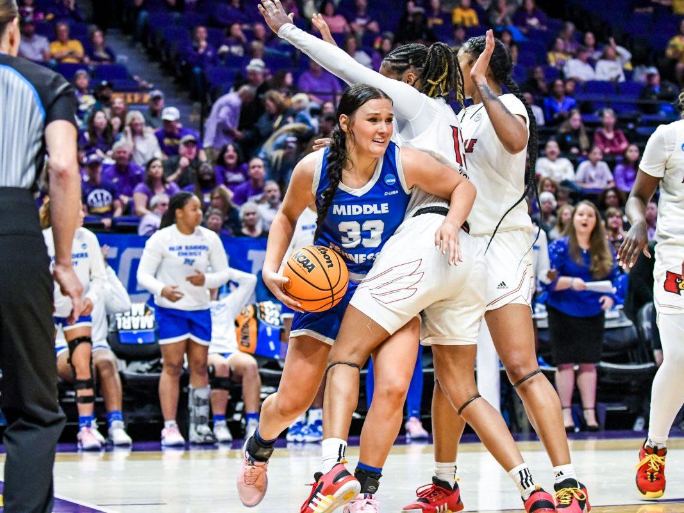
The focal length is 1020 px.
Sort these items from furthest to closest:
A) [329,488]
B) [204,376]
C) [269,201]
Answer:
[269,201] → [204,376] → [329,488]

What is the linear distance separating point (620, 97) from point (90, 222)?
963 cm

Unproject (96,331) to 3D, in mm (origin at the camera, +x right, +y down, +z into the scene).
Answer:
(-2022, 615, 8455)

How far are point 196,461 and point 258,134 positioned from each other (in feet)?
22.3

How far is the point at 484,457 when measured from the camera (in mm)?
7028

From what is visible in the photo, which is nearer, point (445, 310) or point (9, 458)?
point (9, 458)

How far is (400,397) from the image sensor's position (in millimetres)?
4001

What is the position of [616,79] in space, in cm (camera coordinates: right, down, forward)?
(466, -301, 1729)

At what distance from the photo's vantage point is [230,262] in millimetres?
9408

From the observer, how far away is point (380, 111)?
13.6 ft

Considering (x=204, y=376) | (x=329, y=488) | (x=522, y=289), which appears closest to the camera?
(x=329, y=488)

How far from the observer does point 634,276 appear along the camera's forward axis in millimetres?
10033

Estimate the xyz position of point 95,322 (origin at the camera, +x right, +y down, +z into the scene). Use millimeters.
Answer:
(-2021, 543, 8408)

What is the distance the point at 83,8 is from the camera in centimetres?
1668

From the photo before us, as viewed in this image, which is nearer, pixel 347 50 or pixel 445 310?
pixel 445 310

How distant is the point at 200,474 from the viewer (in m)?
6.13

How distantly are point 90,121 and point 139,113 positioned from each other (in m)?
0.56

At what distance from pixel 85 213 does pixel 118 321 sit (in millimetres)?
1747

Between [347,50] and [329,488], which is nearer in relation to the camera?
[329,488]

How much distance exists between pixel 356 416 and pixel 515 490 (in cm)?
366

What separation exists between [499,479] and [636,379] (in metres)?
4.37

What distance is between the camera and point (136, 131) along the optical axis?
12126 mm

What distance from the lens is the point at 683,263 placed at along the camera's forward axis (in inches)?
185
